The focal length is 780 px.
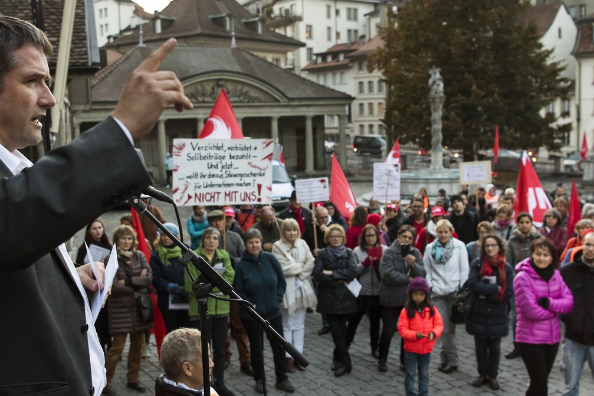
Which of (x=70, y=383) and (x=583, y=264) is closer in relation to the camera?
(x=70, y=383)

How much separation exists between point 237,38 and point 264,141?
57.6m

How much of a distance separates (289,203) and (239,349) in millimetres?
5441

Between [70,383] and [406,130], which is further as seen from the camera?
[406,130]

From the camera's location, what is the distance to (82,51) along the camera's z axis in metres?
18.9

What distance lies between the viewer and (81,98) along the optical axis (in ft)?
73.0

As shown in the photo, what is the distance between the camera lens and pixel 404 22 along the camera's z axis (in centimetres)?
3947

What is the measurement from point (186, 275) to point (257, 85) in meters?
41.7

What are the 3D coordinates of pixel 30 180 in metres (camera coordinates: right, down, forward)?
(-0.48, -0.03, 1.41)

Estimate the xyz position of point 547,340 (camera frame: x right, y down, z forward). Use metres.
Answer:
(2.35, 1.34, 7.24)

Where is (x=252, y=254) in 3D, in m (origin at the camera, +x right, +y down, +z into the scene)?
(-0.51, 0.65, 9.07)

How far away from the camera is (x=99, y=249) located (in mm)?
5349

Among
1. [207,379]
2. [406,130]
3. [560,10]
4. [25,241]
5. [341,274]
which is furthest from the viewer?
[560,10]

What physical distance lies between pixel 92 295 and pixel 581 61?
59.0 m

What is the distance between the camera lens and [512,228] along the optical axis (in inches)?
495

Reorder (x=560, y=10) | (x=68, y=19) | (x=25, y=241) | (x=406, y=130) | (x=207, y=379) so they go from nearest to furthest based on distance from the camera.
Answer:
(x=25, y=241) → (x=207, y=379) → (x=68, y=19) → (x=406, y=130) → (x=560, y=10)

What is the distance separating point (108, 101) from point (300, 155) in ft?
52.4

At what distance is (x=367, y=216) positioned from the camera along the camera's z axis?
12.7m

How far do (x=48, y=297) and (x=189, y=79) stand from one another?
45.4 m

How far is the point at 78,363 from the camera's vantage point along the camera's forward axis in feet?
5.61

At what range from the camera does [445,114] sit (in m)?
39.2

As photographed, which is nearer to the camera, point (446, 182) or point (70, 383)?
point (70, 383)

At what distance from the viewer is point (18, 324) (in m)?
1.57
